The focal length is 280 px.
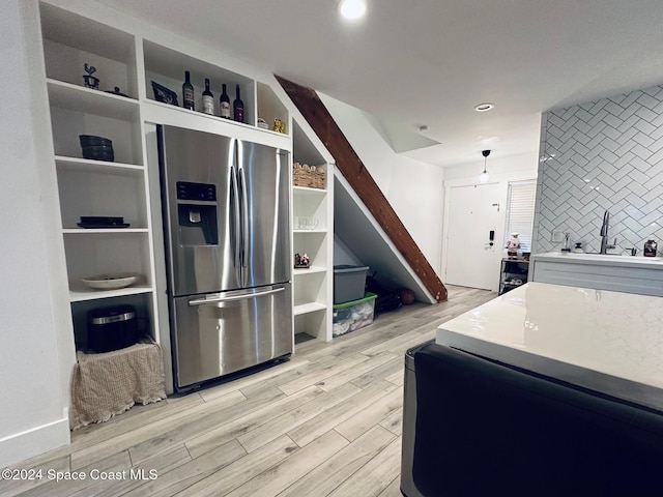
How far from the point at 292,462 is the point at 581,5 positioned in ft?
9.59

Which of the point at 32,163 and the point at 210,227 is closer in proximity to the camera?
the point at 32,163

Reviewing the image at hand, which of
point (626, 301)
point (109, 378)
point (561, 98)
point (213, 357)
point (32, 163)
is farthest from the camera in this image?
point (561, 98)

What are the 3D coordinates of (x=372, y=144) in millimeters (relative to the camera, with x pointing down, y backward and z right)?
(-1578, -4238, 620)

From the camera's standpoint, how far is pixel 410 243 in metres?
3.85

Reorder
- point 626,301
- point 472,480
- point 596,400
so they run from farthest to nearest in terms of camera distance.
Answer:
point 626,301 > point 472,480 > point 596,400

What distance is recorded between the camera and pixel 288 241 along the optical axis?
2.46m

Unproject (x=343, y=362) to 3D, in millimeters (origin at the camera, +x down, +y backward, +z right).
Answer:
(1039, -2537, 108)

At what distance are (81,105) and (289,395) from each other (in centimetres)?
239

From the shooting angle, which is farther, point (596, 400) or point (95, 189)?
point (95, 189)

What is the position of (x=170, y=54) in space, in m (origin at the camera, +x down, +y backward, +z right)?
(-1.33, -1.91, -1.10)

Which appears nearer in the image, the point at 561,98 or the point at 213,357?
the point at 213,357

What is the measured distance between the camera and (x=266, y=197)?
2268 millimetres

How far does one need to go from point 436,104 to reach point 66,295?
131 inches

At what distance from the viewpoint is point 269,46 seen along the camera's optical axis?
1.96 meters

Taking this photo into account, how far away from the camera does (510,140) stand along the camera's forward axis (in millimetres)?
3938

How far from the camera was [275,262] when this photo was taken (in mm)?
2361

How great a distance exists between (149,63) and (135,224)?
1.17 metres

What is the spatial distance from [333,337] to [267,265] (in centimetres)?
129

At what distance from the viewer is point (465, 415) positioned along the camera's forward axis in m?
0.66

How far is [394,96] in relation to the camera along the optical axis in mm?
2686

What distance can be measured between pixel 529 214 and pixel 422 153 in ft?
6.85

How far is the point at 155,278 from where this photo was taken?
6.17ft
